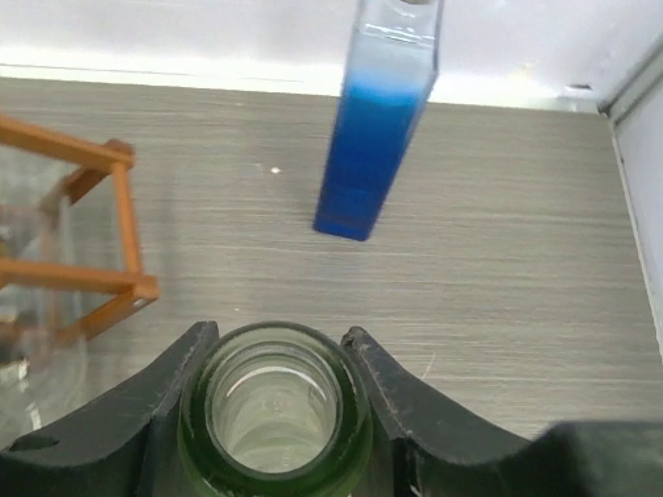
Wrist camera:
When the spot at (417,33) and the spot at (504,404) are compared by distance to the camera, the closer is the spot at (417,33).
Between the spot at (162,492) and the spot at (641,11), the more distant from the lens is the spot at (641,11).
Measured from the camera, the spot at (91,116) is 0.621 m away.
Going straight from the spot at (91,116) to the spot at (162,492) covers 0.623 m.
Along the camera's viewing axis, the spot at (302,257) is 0.582 m out.
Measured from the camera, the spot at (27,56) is 0.638 m away.
